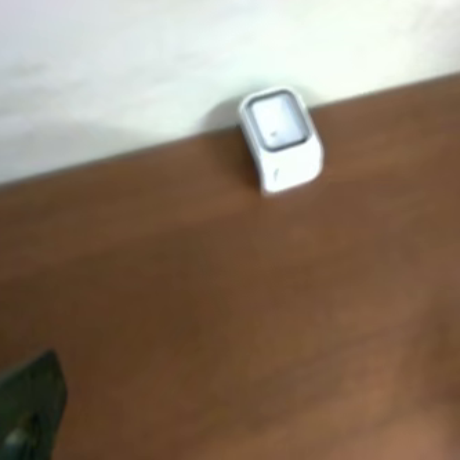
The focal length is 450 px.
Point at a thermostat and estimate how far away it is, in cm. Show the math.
Pixel: (281, 136)
Opposite edges: (266, 89), (297, 184)
Size in the image = sqrt((297 - 266)**2 + (184 - 89)**2) = 100 px
Physical size ~ 13.9 cm
Depth = focal length * physical size / size in the image = 450 * 13.9 / 100 = 62.5 cm
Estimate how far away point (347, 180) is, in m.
0.672
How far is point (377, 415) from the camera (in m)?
0.499
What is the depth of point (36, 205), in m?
0.615
